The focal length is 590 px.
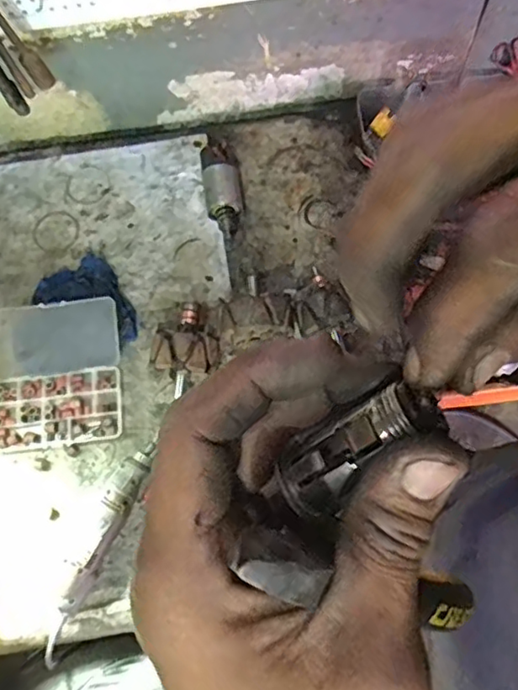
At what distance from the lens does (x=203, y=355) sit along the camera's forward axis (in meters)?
0.78

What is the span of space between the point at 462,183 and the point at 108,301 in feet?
2.57

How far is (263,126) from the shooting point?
39.57 inches

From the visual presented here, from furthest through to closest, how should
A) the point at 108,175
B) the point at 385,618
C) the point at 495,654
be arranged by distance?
1. the point at 108,175
2. the point at 495,654
3. the point at 385,618

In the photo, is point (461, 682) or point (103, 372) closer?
point (461, 682)

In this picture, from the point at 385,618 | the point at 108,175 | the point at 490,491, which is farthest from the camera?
the point at 108,175

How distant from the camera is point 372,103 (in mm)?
1032

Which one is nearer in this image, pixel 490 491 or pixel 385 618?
pixel 385 618

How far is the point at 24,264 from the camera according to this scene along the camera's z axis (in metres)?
0.94

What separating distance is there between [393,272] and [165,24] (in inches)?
31.80

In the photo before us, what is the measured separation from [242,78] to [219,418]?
2.957ft

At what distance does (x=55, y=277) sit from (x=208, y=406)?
822 mm

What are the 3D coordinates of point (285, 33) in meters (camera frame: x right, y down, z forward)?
(0.039, -0.462, 0.846)

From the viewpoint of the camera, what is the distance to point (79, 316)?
0.88m

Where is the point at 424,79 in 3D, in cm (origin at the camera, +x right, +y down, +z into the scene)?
(29.2, -47.1, 100.0)

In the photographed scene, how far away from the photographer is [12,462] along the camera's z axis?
85.0 cm

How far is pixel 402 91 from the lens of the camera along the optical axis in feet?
3.33

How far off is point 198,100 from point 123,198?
0.21 m

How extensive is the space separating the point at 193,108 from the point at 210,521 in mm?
948

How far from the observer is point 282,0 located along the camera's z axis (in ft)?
2.56

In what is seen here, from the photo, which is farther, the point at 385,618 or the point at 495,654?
the point at 495,654

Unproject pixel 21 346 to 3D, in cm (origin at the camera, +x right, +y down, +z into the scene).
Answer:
(-33.8, 0.0, 88.0)

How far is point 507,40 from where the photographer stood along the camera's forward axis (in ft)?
3.03
